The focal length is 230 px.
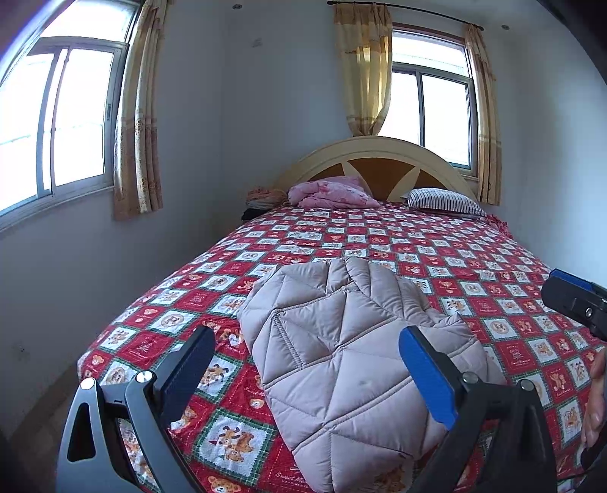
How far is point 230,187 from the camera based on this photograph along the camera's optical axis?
214.5 cm

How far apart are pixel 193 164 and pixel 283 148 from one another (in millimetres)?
802

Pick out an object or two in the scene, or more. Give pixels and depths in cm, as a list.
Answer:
- beige quilted puffer jacket (349,353): 23.5 cm
- bed (493,266): 67.9 cm

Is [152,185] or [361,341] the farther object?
[152,185]

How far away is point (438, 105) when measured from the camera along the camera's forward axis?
59.09 inches

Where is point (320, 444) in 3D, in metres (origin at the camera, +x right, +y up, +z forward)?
(0.013, -0.163, 0.160)

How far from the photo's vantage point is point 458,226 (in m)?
1.195

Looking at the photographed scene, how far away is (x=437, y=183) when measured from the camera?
64.97 inches

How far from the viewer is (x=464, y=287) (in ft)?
1.832

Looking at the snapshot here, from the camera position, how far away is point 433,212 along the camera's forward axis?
1.475m

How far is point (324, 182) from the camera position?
4.974 ft

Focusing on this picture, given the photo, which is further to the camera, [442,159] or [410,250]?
[442,159]

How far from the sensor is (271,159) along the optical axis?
197.8 cm

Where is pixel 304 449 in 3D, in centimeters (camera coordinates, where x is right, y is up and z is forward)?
(-0.1, -17.7, 16.6)

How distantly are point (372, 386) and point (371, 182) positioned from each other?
6.081ft

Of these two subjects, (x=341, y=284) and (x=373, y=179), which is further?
(x=373, y=179)

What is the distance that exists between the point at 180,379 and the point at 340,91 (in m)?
2.193

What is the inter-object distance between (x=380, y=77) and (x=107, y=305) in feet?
8.335
